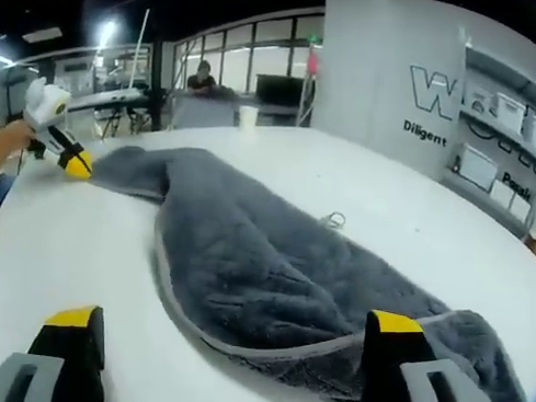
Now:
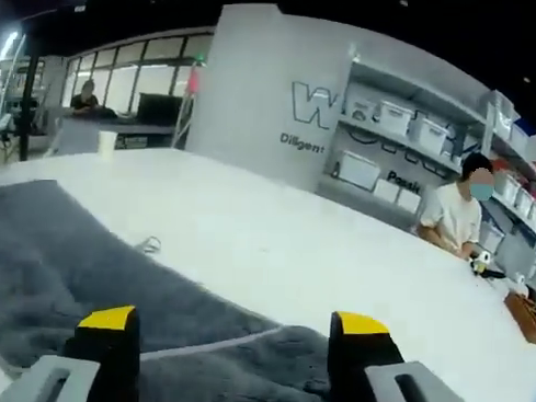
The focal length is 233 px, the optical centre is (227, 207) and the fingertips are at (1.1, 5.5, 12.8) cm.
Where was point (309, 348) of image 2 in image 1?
[479, 330]
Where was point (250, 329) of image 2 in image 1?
[434, 310]
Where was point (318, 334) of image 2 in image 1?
[483, 318]
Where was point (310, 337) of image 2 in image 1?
[479, 321]
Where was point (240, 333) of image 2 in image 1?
[428, 313]
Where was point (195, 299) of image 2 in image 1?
[391, 279]
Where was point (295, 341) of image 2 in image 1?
[468, 323]
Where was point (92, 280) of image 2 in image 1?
[293, 250]
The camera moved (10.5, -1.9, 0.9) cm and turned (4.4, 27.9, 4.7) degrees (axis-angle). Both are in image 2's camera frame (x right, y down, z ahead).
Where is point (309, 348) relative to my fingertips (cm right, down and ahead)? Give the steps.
Same point in image 1: (479, 330)
Lens distortion: too large to triangulate
Estimated depth ≈ 18.3 cm
Right of the camera ≈ 7.9 cm
Down from the camera ≈ 13.6 cm
Offset = (right, down, depth) − fingertips = (7.9, 13.6, 18.3) − (1.1, 5.5, 12.8) = (6.8, 8.1, 5.5) cm
Between the fingers? no
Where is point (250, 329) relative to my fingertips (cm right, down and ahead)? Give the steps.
Same point in image 1: (434, 310)
Lens distortion: too large to triangulate
Estimated depth ≈ 21.3 cm
Right of the camera ≈ 2.3 cm
Down from the camera ≈ 12.5 cm
Offset = (right, down, depth) − fingertips = (2.3, 12.5, 21.3) − (1.1, 5.5, 12.8) = (1.2, 7.0, 8.5) cm
Between the fingers? no
